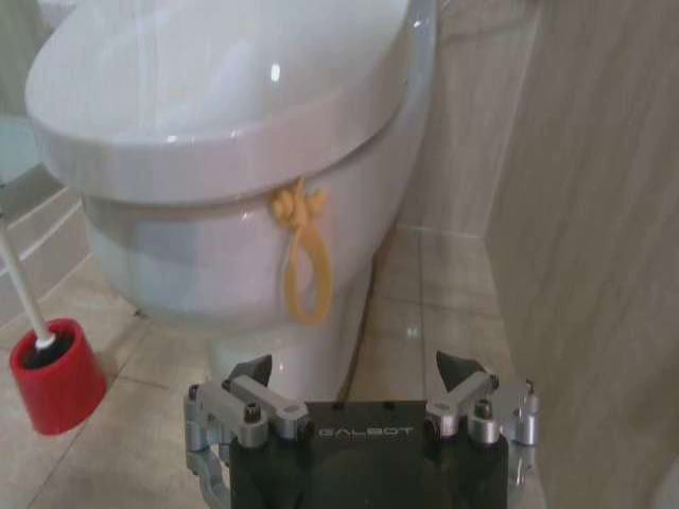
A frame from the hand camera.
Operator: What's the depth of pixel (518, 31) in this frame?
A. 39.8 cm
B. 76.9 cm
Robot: B. 76.9 cm
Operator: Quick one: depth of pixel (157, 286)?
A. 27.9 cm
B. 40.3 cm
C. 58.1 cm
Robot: A. 27.9 cm
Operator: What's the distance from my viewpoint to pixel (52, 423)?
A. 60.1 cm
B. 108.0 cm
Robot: A. 60.1 cm
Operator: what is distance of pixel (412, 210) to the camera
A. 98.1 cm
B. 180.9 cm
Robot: A. 98.1 cm
